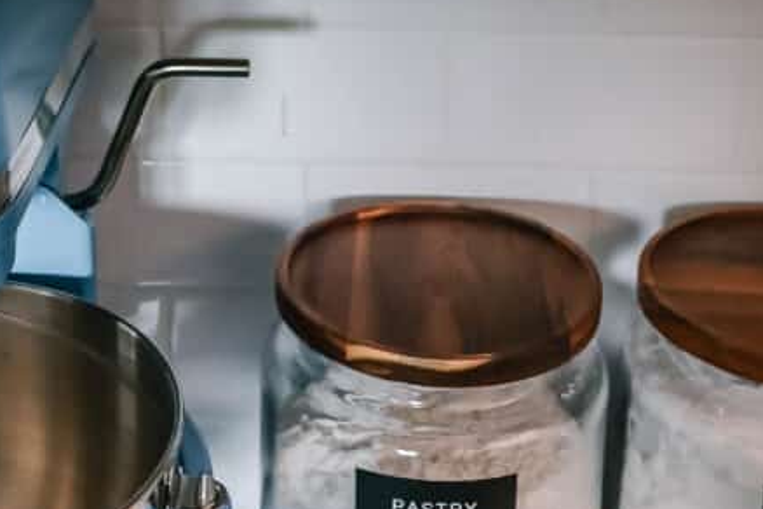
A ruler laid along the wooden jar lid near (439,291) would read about 14 cm.
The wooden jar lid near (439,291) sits 105 cm from the camera.
